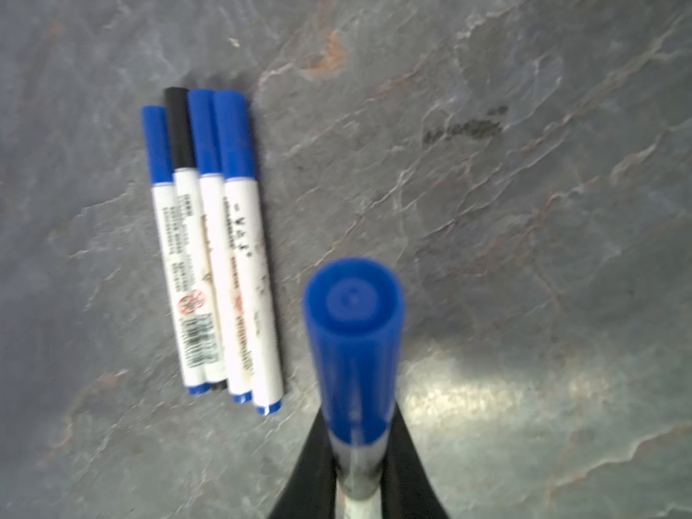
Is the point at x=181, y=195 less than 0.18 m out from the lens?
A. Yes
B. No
A
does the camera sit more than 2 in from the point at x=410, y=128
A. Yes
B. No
A
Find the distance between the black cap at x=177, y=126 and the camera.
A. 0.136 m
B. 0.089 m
A
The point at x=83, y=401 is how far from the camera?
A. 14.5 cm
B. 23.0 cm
B
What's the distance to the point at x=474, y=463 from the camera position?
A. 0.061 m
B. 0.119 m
B
